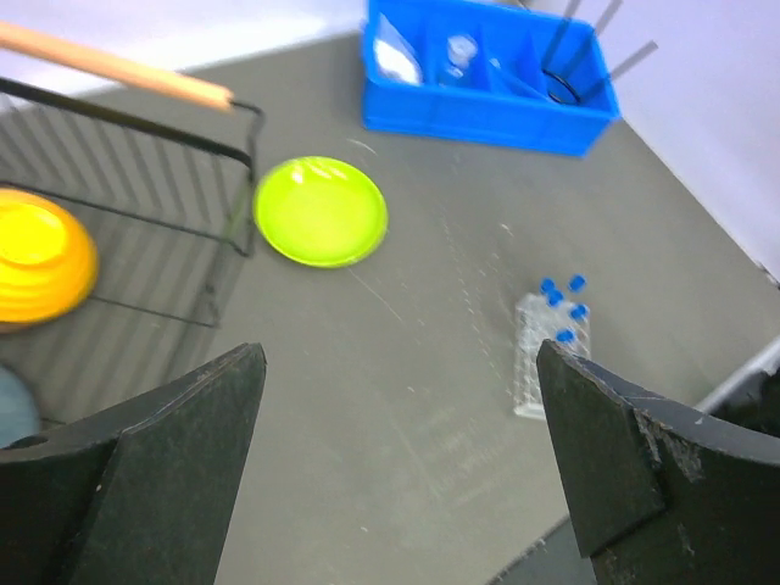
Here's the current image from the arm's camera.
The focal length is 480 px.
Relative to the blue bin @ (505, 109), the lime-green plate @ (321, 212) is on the left in the image.
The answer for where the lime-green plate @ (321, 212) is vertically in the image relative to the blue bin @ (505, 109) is down.
